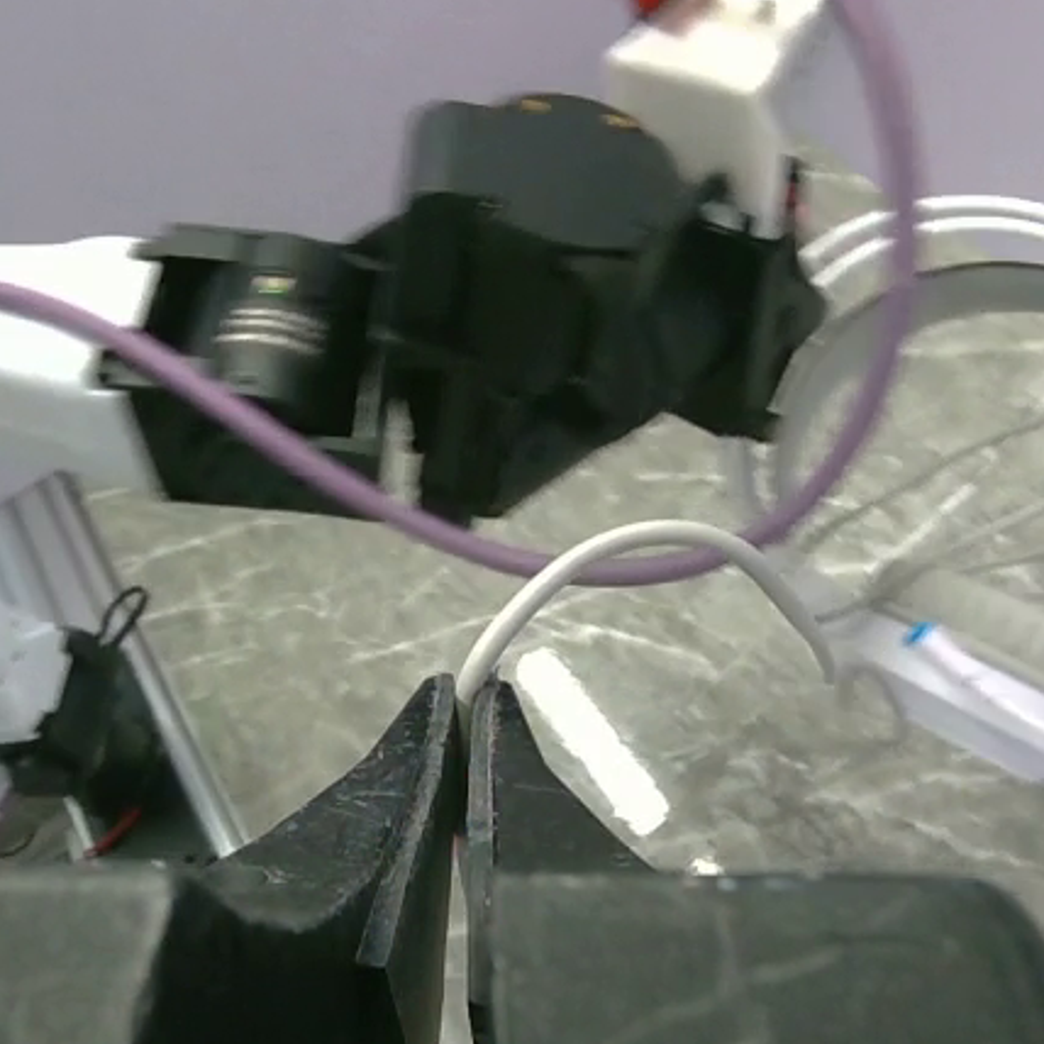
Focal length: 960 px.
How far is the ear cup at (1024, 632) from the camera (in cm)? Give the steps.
Real size ≈ 2.5 cm
Endpoints: (1005, 672), (1036, 609)
Size in the image = √((1036 − 1005)² + (672 − 609)²) = 70 px
Depth = focal length × real size / size in the image = 960 × 2.5 / 70 = 34.3 cm
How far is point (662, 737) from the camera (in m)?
0.606
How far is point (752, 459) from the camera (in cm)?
38.5
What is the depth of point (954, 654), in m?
0.327
